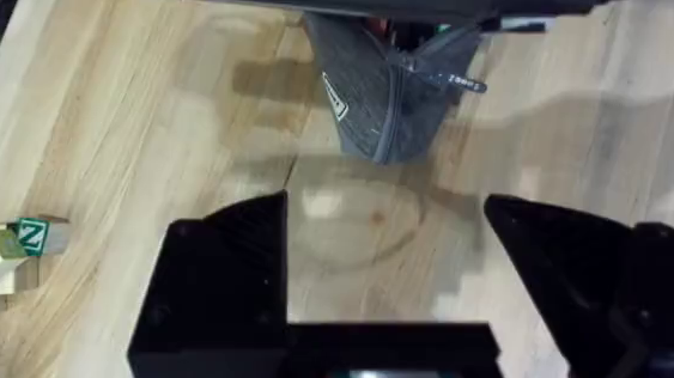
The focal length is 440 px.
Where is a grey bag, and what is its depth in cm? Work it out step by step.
Location: (394, 89)
Edge pixels: (386, 163), (395, 49)
Span in pixels = sqrt((395 - 386)^2 + (163 - 49)^2) = 114 px
Real span ≈ 8.5 cm
Depth = focal length * real span / span in pixels = 440 * 8.5 / 114 = 32.8 cm
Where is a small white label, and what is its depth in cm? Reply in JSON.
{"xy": [338, 105], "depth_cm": 35.1}
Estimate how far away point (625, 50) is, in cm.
36.6
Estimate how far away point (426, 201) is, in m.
0.368
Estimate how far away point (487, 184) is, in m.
0.364
